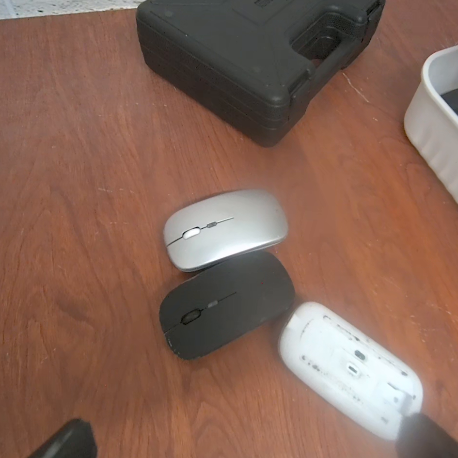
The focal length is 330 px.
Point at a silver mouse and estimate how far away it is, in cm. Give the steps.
Pixel: (233, 224)
Edges: (167, 246), (281, 207)
Apparent size = √((281 - 167)² + (246 - 207)²) = 120 px
Physical size ≈ 10.7 cm
Distance from the camera = focal length · physical size / apparent size = 330 · 10.7 / 120 = 29.4 cm
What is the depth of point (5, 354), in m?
0.248
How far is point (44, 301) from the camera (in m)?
0.266
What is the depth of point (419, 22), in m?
0.479
